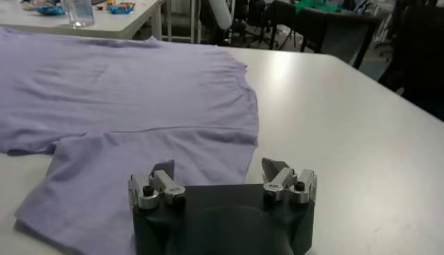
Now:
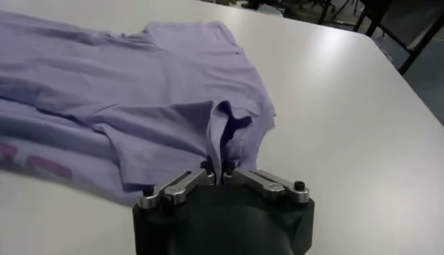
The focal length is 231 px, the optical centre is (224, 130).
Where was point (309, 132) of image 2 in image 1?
[358, 157]
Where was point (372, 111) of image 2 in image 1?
[391, 128]
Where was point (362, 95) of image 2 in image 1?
[374, 117]
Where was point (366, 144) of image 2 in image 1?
[408, 157]
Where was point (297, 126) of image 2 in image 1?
[345, 154]
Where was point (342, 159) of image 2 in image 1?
[400, 175]
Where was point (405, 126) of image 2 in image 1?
[425, 135]
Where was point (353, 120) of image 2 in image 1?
[384, 139]
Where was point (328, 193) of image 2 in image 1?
[414, 210]
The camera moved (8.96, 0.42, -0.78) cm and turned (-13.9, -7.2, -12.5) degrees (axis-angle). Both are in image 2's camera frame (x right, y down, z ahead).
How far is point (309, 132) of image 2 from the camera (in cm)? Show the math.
In image 1: (358, 157)
Lens distortion: small
Without the rotation = (358, 157) rotated by (13.9, 7.2, 12.5) degrees = (394, 135)
Parallax in x = 394 - 309 = 85 px
Pixels from centre = 394 - 224 = 170 px
Depth = (focal length * move right - pixels from centre * move ahead) / parallax = (231 * 8.96 - 170 * (-0.78)) / 85 = (2069.76 - (-132.6)) / 85 = 2202.36 / 85 = 25.9 cm
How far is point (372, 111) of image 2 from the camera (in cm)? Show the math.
In image 1: (391, 128)
Lens distortion: small
Without the rotation = (391, 128) rotated by (13.9, 7.2, 12.5) degrees = (445, 113)
Parallax in x = 445 - 372 = 73 px
Pixels from centre = 445 - 224 = 221 px
Depth = (focal length * move right - pixels from centre * move ahead) / parallax = (231 * 8.96 - 221 * (-0.78)) / 73 = (2069.76 - (-172.38)) / 73 = 2242.14 / 73 = 30.7 cm
